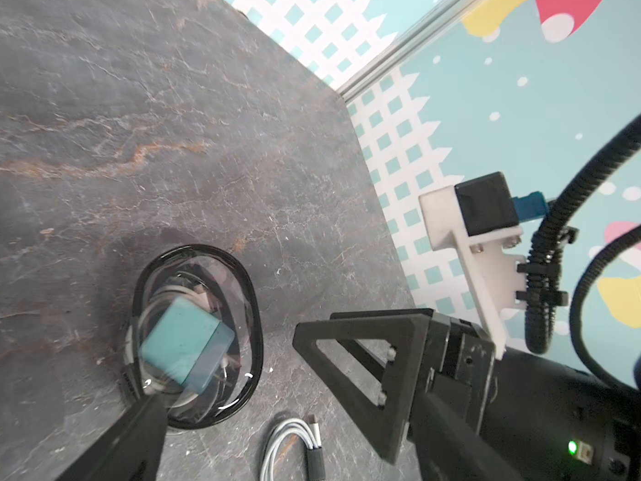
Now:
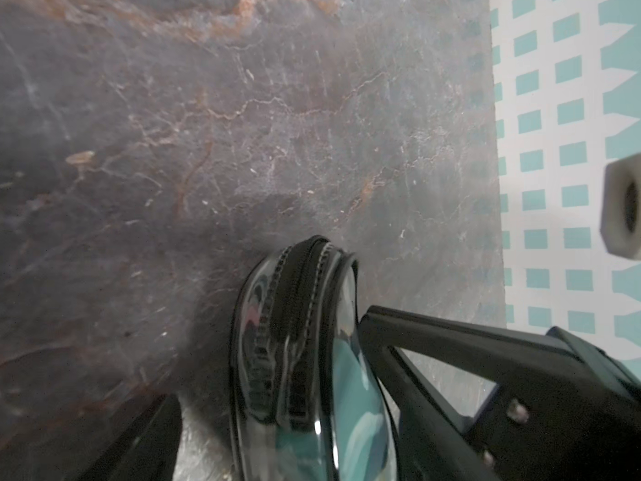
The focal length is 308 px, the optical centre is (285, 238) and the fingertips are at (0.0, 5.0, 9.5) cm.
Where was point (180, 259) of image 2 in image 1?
[99, 277]
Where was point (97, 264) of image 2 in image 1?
[53, 277]
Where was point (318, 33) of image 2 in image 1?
[190, 162]
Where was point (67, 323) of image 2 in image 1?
[37, 303]
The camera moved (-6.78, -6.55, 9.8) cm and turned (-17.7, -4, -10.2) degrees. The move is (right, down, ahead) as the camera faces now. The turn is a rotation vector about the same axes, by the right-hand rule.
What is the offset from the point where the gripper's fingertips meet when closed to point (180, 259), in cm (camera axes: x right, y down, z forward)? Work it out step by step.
Same point in image 1: (99, 277)
Lens distortion: small
Without the rotation = (99, 277) rotated by (17.7, 4, 10.2) degrees = (128, 150)
Parallax in y = 150 - 259 = -109 px
Pixels from centre = 150 - 238 = -88 px
Depth = (focal length · move down - pixels from centre · move ahead) / parallax = (308 · (-6.55) - (-88) · 9.8) / (-109) = (-2017.4 - (-862.4)) / (-109) = -1155 / (-109) = 10.6 cm
Right of the camera = (x - centre x) · depth / focal length = (180 - 285) · 10.6 / 308 = -3.6 cm
Down from the camera = (y - centre y) · depth / focal length = (259 - 238) · 10.6 / 308 = 0.7 cm
From the fingertips = (right, down, depth) - fingertips = (-3.6, 0.7, 10.6) - (0.0, 5.0, 9.5) = (-3.6, -4.3, 1.1) cm
Between the fingers? no
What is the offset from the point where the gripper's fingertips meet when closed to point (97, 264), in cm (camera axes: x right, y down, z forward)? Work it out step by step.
Same point in image 1: (53, 277)
Lens distortion: small
Without the rotation = (53, 277) rotated by (17.7, 4, 10.2) degrees = (84, 142)
Parallax in y = 142 - 264 = -122 px
Pixels from centre = 142 - 238 = -96 px
Depth = (focal length · move down - pixels from centre · move ahead) / parallax = (308 · (-6.55) - (-96) · 9.8) / (-122) = (-2017.4 - (-940.8)) / (-122) = -1076.6 / (-122) = 8.8 cm
Right of the camera = (x - centre x) · depth / focal length = (97 - 285) · 8.8 / 308 = -5.4 cm
Down from the camera = (y - centre y) · depth / focal length = (264 - 238) · 8.8 / 308 = 0.7 cm
From the fingertips = (right, down, depth) - fingertips = (-5.4, 0.7, 8.8) - (0.0, 5.0, 9.5) = (-5.4, -4.3, -0.7) cm
Between the fingers? no
